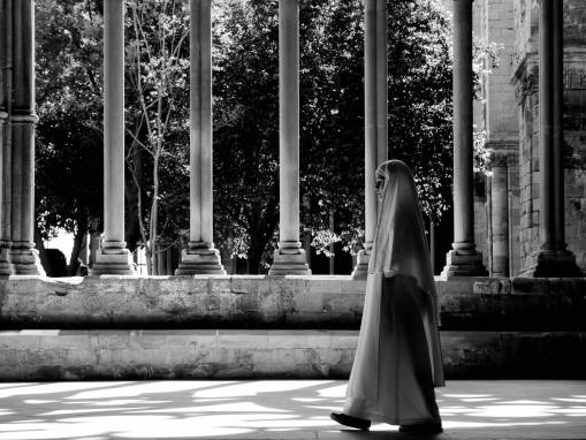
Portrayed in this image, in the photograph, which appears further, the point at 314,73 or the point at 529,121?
the point at 314,73

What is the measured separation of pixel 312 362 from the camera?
57.3 feet

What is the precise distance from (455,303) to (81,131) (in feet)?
69.6

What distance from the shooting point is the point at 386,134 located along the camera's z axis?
783 inches

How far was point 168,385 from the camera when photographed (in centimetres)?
1618

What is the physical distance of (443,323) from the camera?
18489 millimetres

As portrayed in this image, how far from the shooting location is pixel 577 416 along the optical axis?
38.5 feet

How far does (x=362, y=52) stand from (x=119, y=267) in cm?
1574

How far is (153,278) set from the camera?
60.7 ft

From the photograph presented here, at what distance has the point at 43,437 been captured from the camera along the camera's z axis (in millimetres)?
9913

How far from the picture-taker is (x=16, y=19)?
19337 mm

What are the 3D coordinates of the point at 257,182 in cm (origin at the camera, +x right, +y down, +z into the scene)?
(-112, -118, 3337)

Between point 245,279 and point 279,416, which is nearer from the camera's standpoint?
point 279,416

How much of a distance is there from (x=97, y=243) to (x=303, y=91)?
35.0 meters

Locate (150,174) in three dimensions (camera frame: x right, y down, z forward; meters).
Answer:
(-4.87, -1.55, 36.19)

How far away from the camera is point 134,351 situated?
1736cm

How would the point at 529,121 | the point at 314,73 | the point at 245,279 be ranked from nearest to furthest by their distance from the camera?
the point at 245,279 < the point at 529,121 < the point at 314,73

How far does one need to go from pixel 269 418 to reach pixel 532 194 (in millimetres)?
14417

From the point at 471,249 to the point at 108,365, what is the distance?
673cm

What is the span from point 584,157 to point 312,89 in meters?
10.6

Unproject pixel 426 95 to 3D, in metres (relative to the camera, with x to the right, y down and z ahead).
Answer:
(4.11, -3.85, 32.67)

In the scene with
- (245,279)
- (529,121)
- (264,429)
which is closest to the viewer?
(264,429)

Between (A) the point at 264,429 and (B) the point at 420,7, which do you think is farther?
(B) the point at 420,7
